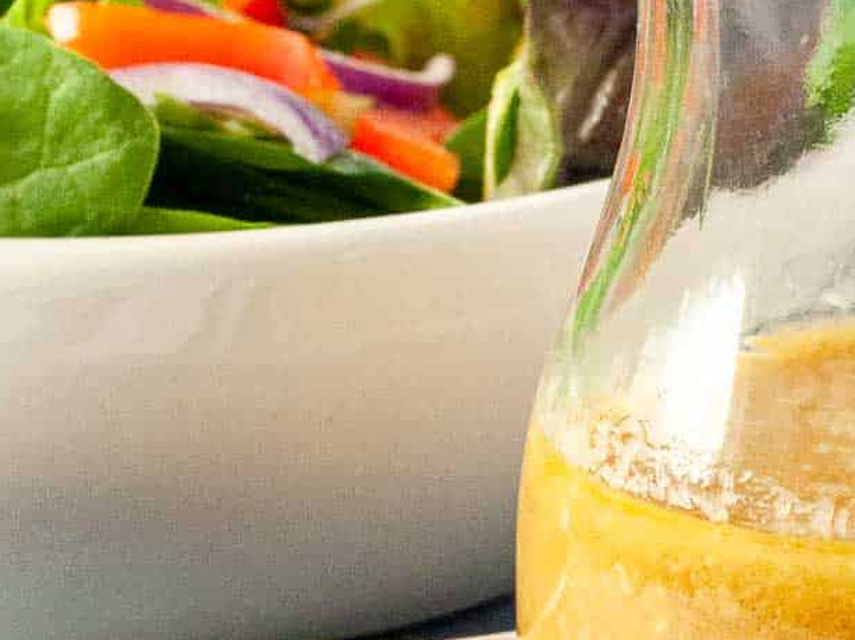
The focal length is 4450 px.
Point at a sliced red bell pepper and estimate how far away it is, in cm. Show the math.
Pixel: (192, 45)
Opposite edges: (46, 20), (327, 67)
Apparent span = sqrt((327 - 46)^2 + (67 - 20)^2) = 285 px
Actual span ≈ 3.2 cm
Depth = focal length * actual span / apparent span = 4450 * 3.2 / 285 = 50.0 cm
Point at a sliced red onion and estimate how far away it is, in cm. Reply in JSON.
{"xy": [337, 64], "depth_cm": 52.1}
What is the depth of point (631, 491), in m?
0.370
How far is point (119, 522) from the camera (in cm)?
44.3
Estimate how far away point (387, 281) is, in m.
0.444
